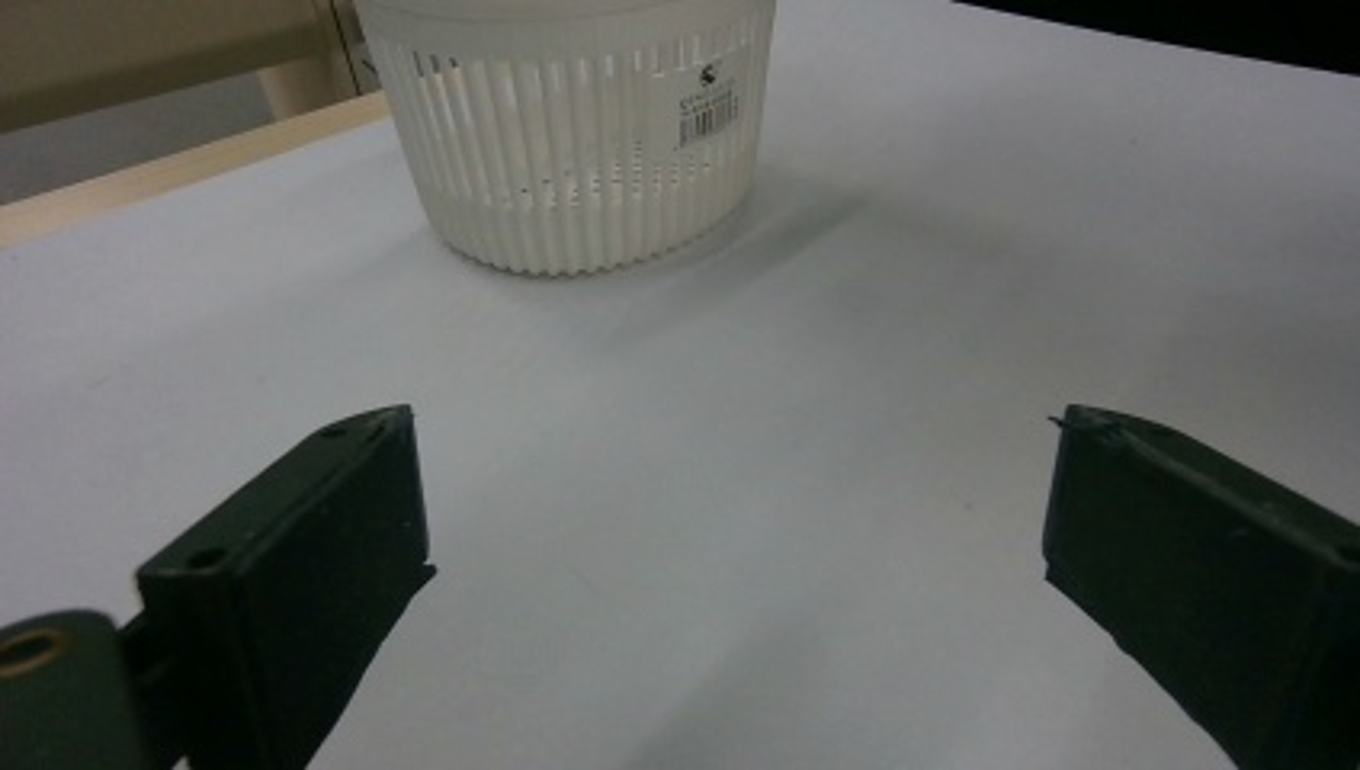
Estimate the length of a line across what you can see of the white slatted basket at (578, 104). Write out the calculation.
Real size ≈ 13.4 cm
Edge pixels: (402, 137), (758, 137)
Size in the image = 758 - 402 = 356 px
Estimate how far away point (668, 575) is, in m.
0.173
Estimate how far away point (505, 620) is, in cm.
16.3
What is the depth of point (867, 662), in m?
0.156
